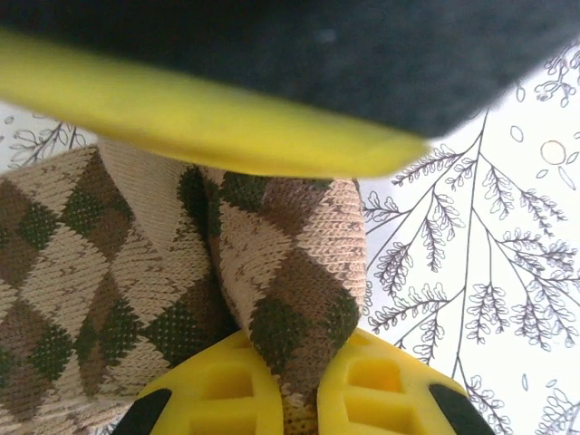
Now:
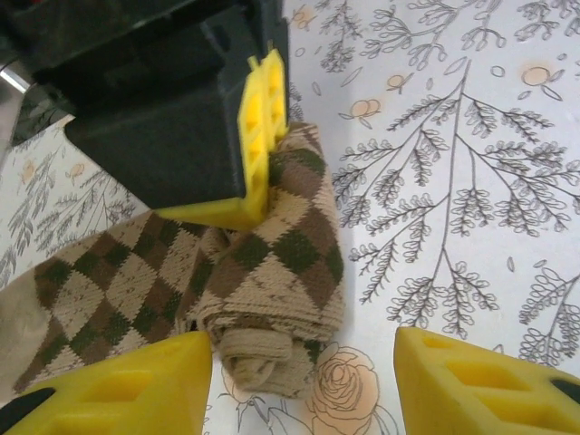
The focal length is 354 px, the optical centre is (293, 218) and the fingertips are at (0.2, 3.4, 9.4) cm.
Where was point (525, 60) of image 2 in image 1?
[543, 127]
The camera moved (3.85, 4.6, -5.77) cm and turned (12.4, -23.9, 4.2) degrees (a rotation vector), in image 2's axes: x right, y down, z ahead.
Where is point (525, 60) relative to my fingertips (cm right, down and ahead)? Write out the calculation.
In image 1: (543, 127)
Lens distortion: small
Corrected for the turn = (543, 127) rotated by (-12.4, 23.9, -4.2) degrees = (845, 145)
Shift in x = 845 - 525 = 320 px
Pixels from centre = 845 - 293 = 552 px
Depth = (focal length · move right - pixels from centre · move ahead) / shift = (354 · 3.85 - 552 · (-5.77)) / 320 = (1362.9 - (-3185.04)) / 320 = 4547.94 / 320 = 14.2 cm
Right of the camera = (x - centre x) · depth / focal length = (525 - 293) · 14.2 / 354 = 9.3 cm
Down from the camera = (y - centre y) · depth / focal length = (60 - 218) · 14.2 / 354 = -6.3 cm
From the fingertips = (right, down, depth) - fingertips = (9.3, -6.3, 14.2) - (0.2, 3.4, 9.4) = (9.1, -9.7, 4.8) cm
Between the fingers? no
